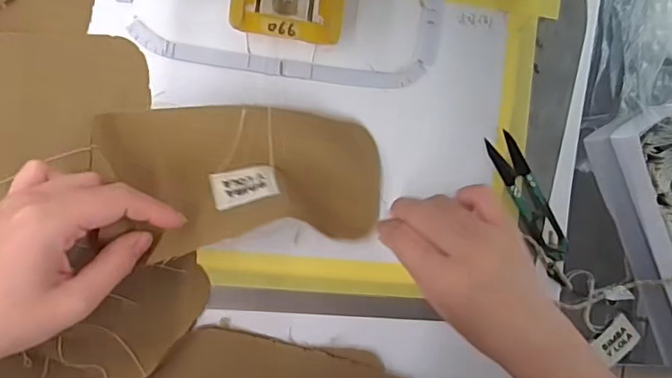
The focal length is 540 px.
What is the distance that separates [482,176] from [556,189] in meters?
0.063

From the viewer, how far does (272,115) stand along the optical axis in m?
0.340

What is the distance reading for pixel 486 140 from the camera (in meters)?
0.390

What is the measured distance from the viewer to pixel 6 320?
0.849 feet

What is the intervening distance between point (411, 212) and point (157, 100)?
0.181 meters

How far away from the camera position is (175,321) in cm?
35.3

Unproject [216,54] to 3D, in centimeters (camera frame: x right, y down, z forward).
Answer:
(-7.9, -8.9, 36.1)

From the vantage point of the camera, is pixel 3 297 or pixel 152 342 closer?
pixel 3 297

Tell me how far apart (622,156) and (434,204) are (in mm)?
181

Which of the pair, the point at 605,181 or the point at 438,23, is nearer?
the point at 438,23

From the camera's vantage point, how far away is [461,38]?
1.264 feet

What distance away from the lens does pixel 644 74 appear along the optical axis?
1.319 feet

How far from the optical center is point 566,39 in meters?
0.400

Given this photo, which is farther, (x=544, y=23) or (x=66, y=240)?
(x=544, y=23)

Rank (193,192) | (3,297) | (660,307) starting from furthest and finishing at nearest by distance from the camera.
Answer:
1. (660,307)
2. (193,192)
3. (3,297)

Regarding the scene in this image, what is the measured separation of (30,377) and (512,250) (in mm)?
314

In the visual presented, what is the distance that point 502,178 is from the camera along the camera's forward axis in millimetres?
391

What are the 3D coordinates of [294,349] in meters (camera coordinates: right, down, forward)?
(-0.029, 0.111, 0.367)

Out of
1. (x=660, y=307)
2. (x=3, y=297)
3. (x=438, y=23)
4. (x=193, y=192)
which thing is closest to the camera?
(x=3, y=297)

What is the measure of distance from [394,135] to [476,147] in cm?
6.2

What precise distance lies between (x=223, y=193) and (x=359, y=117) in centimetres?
11.1

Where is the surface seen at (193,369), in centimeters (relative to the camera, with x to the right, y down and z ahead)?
(-9.5, 12.1, 35.7)

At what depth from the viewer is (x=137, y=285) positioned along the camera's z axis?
34.7cm
